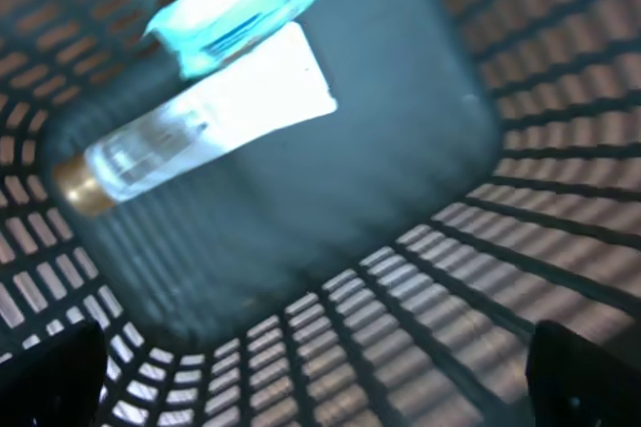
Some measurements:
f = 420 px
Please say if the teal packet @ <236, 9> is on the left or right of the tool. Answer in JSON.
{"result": "left"}
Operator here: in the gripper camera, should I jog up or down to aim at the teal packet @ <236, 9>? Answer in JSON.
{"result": "up"}
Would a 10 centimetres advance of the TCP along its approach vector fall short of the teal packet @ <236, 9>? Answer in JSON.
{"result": true}
